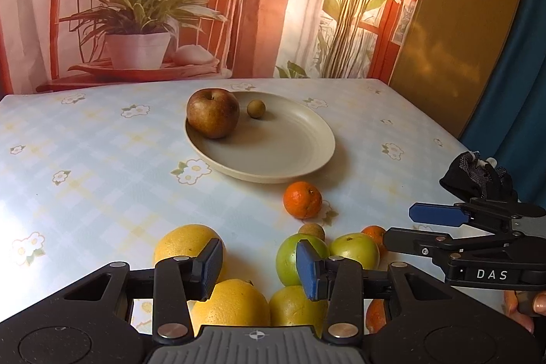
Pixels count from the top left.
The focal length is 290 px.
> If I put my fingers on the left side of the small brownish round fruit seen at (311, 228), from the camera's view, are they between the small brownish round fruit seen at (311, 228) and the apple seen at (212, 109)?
Yes.
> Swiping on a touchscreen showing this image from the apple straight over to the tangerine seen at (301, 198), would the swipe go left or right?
Right.
